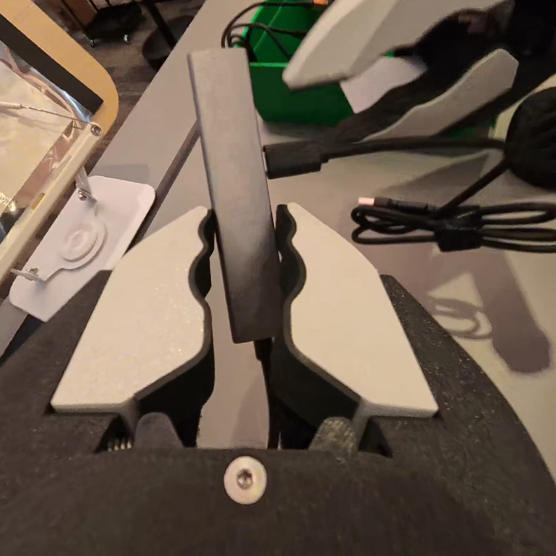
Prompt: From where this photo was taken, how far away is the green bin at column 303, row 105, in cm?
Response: 41.8 cm

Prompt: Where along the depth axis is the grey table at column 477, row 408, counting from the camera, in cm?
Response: 7.0 cm

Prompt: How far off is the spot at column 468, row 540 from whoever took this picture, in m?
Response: 0.051 m

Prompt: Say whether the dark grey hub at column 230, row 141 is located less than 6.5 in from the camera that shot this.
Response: yep

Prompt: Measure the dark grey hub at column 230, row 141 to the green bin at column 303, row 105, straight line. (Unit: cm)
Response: 34.9 cm

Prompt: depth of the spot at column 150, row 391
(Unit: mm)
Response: 66 mm

